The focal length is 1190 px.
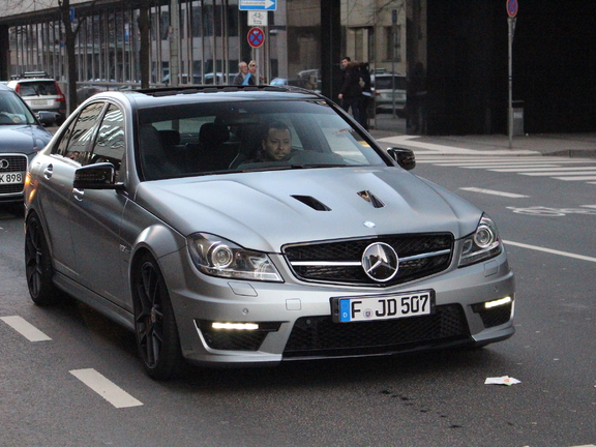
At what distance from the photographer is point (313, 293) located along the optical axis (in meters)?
5.45

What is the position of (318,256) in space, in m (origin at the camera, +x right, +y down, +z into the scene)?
(0.09, 0.15, 5.53)

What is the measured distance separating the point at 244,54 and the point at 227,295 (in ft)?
121

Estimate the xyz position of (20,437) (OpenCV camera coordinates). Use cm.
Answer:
(-118, 90, 502)

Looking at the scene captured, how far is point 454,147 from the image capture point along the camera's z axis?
25.7 m

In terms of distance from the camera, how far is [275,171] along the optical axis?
660 centimetres

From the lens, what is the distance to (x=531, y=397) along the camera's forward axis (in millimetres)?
5544

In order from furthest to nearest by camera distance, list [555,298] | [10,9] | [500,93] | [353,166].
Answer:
[10,9] → [500,93] → [555,298] → [353,166]

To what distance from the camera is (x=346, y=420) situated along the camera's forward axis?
17.0 ft

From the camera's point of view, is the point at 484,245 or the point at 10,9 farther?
the point at 10,9

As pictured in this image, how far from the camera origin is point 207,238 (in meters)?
5.58

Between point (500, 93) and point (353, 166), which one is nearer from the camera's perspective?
point (353, 166)

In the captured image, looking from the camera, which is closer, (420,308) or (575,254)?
(420,308)

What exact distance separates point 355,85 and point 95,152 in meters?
20.9

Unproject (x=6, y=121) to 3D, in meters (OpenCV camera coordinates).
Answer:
(-3.75, -1.31, 15.24)

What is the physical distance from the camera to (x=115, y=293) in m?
6.53

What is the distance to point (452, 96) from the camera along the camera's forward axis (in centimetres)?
2934

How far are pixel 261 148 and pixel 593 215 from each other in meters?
7.46

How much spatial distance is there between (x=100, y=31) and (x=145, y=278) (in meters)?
51.6

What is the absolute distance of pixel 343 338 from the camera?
559 cm

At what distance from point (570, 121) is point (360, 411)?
2644 cm

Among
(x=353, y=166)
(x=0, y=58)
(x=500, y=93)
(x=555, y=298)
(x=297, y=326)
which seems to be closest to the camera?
(x=297, y=326)

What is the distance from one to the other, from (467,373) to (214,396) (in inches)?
51.7
